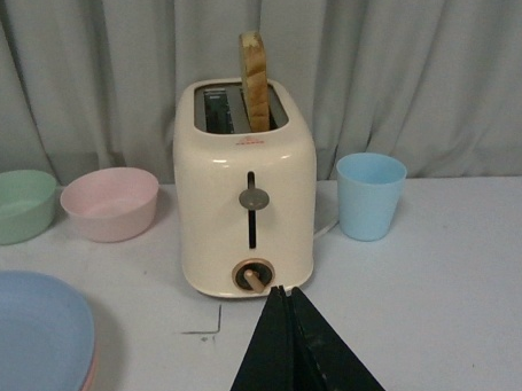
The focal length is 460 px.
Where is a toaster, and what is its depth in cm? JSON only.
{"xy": [246, 182], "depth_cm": 37.9}
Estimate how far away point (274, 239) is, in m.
0.410
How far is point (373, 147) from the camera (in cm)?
61.1
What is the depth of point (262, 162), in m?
0.378
